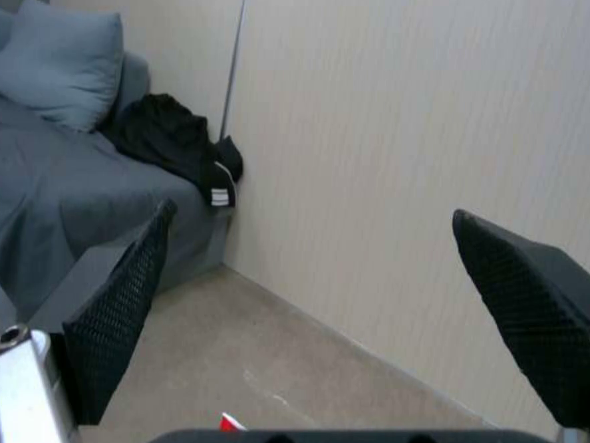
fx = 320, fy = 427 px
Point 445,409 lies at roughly 96.4 cm from the camera.
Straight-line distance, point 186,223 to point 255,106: 43.3 cm.
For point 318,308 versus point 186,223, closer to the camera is point 186,223.
